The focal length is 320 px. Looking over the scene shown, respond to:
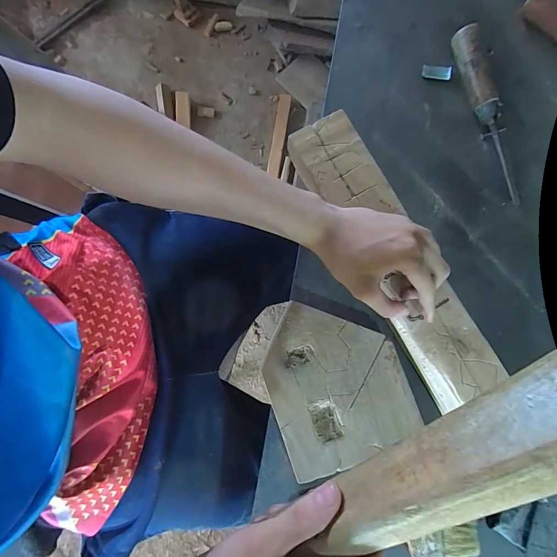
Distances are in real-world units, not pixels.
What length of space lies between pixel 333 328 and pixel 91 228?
0.31 metres

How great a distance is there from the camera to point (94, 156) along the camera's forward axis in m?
0.26

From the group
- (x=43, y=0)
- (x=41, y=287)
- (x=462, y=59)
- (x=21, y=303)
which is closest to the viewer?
(x=21, y=303)

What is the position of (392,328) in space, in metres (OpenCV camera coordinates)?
(0.128, 0.056, 0.358)

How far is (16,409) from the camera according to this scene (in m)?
0.26

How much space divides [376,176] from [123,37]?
1266mm

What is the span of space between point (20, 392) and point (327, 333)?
27.7 centimetres

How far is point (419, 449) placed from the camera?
193mm

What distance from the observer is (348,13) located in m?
0.42

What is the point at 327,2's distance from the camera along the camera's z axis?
1.04 meters

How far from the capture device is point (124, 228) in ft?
1.25

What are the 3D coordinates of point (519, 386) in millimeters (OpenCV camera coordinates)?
(133, 60, 177)

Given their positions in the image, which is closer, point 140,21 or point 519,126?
point 519,126

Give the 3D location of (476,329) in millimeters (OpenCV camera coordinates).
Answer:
(209, 54, 338)

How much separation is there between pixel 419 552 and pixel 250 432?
0.742 feet

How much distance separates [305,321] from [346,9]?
1.336 feet

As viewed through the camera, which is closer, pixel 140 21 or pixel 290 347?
pixel 290 347

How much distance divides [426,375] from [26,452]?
369mm

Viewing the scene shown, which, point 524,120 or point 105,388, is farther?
point 524,120

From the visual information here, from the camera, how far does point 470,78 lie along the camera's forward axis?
39.2 cm

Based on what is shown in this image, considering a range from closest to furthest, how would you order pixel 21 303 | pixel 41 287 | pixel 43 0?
1. pixel 21 303
2. pixel 41 287
3. pixel 43 0

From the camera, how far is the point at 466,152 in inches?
15.76

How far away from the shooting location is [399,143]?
39.7 centimetres
